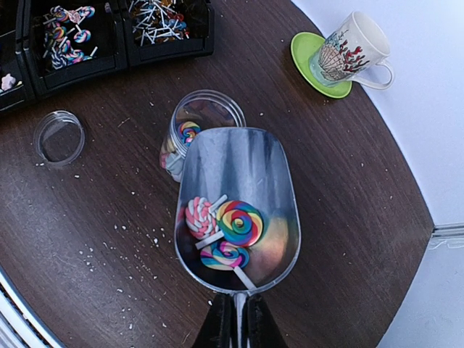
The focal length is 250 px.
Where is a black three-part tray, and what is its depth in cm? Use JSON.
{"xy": [119, 52], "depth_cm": 24.7}
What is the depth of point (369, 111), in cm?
47.7
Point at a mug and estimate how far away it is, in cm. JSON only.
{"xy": [358, 46], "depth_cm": 31.0}
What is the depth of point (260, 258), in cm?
10.9
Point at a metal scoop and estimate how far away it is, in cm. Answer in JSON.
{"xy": [239, 163], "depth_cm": 13.8}
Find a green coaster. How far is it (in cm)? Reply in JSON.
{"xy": [305, 43], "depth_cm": 42.8}
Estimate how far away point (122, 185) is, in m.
0.268
